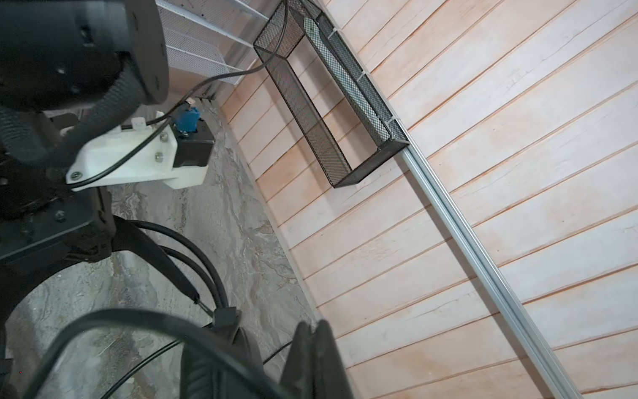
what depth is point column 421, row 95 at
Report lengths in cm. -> 55.1 cm or so.
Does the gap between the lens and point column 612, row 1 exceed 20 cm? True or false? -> true
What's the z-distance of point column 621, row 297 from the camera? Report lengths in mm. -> I'd estimate 452 mm.
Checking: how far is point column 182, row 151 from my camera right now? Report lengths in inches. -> 8.1 in from the camera.
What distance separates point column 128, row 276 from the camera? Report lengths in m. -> Depth: 0.437 m.
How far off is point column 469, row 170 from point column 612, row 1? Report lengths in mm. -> Just about 293 mm.
